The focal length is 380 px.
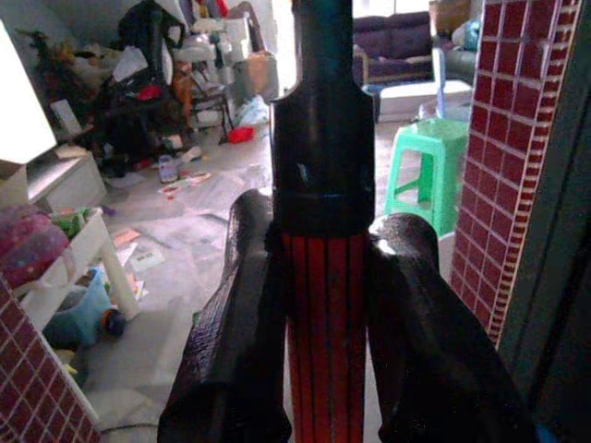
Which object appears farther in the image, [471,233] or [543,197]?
[471,233]

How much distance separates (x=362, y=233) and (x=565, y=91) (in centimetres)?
53.6

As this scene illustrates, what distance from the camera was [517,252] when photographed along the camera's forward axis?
23.84 inches

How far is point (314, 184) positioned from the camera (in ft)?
0.242

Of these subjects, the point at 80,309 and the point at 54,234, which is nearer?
the point at 54,234

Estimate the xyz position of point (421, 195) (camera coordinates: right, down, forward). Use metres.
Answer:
(0.544, -0.114, 1.676)

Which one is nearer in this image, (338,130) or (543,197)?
(338,130)

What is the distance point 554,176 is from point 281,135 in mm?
592

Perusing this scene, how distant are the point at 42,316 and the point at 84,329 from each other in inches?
12.80

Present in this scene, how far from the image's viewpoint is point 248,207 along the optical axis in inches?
3.80

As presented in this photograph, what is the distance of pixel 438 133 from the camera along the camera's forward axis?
1.342 metres

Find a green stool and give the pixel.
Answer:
[430, 171]

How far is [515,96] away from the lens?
54.8 cm

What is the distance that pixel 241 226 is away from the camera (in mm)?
89

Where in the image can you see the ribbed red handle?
(323, 313)

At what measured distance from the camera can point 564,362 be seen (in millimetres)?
699

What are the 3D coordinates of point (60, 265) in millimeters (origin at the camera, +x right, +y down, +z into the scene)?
(-570, 106, 898)

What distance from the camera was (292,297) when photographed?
8.8cm

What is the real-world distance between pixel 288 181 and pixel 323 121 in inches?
0.53
